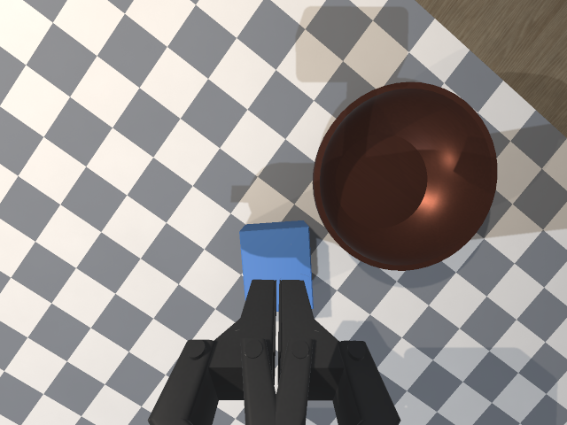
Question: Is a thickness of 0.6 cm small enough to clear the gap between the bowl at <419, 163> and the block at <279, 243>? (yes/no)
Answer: yes

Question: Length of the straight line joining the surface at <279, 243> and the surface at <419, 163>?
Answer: 11.9 cm

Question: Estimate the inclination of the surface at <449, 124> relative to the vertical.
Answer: 20°

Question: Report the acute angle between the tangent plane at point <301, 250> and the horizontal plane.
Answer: 0°

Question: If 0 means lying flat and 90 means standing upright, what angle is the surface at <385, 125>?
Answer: 41°

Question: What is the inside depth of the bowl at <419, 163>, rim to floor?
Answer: 3.2 cm

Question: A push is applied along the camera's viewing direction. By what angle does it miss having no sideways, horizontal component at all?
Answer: 6°

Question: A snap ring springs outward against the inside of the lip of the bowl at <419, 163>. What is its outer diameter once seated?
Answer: 10.4 cm

